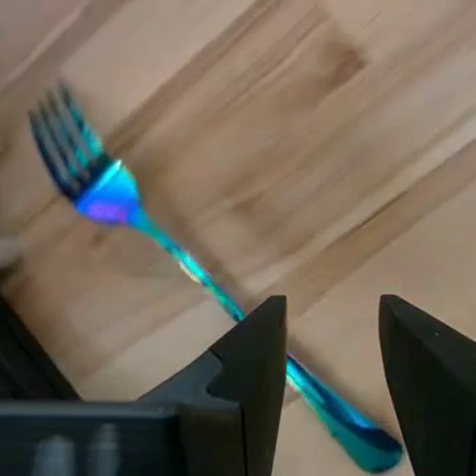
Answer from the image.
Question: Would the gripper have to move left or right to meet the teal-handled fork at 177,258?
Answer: left

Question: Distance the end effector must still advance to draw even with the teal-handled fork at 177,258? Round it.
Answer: approximately 0.07 meters

